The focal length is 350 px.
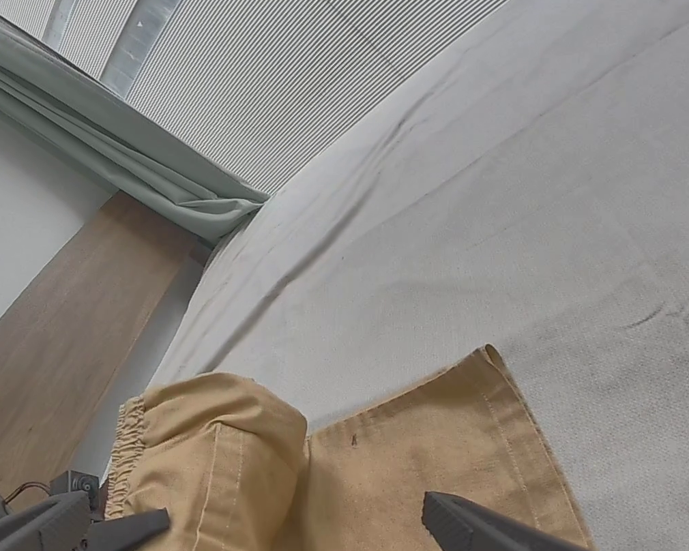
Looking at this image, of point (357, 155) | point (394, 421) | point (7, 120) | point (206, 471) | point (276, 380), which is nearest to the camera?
point (206, 471)

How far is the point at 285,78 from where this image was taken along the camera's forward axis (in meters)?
1.09

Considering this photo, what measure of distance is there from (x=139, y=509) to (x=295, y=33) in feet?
4.06

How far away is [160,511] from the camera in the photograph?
5.69 inches

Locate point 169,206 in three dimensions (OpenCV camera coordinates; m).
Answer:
(-0.630, -0.271, 1.190)

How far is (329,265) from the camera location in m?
0.56

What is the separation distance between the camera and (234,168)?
1.27 m

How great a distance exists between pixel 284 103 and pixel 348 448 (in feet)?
3.73

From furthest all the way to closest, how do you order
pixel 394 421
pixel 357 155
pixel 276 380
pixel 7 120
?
pixel 7 120, pixel 357 155, pixel 276 380, pixel 394 421

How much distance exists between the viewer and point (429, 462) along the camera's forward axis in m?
0.23

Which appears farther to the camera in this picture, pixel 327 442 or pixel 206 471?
pixel 327 442

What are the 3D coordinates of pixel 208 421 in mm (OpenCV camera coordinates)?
(-81, 89, 192)

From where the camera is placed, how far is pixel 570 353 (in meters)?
0.22

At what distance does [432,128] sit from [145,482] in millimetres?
659

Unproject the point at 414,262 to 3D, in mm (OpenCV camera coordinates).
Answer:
(80, -15, 414)

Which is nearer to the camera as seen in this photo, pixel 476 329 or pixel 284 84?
pixel 476 329

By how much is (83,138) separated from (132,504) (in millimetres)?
1357

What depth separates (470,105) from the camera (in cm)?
57.6

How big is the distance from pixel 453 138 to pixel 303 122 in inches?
30.14

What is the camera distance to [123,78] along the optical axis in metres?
1.05

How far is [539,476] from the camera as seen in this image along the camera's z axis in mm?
178

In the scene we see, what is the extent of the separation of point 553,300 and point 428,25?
1064 mm
